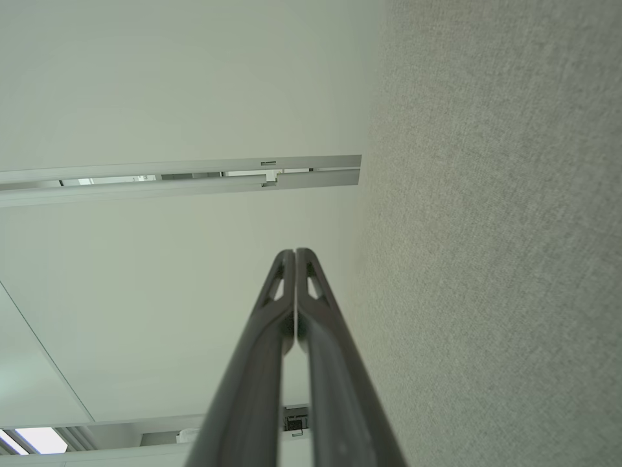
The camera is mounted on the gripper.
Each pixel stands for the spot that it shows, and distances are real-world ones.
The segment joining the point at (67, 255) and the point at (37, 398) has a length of 664 mm.
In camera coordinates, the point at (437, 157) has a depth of 237 mm.
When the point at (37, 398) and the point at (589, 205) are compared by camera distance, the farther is the point at (37, 398).
